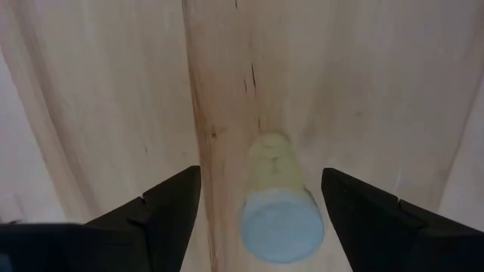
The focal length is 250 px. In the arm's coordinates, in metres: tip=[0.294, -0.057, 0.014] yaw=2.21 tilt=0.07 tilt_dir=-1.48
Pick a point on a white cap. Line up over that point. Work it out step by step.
White cap: at (277, 204)
Where the gripper would land: (266, 181)
Gap right in the image ≈ 0.002 m
Gap up in the image ≈ 0.012 m, after correcting for the viewing angle (in raw pixels, the point is below the landing spot)
Image right, in the arm's axes = (cos(yaw), sin(yaw)) = (cos(2.21), sin(2.21)) = (-0.597, 0.803)
Image up, in the arm's axes = (-sin(yaw), cos(yaw)) = (-0.803, -0.597)
Move = gap right × image right + gap up × image up = 0.002 × (-0.597, 0.803) + 0.012 × (-0.803, -0.597) = (-0.011, -0.006) m
Goal = tip + move = (0.294, -0.057) + (-0.011, -0.006) = (0.283, -0.063) m
Distance to move = √((-0.011)² + (-0.006)²) = 0.013 m
Lined up to begin with (within 0.02 m)? 0.013 < 0.02, so yes
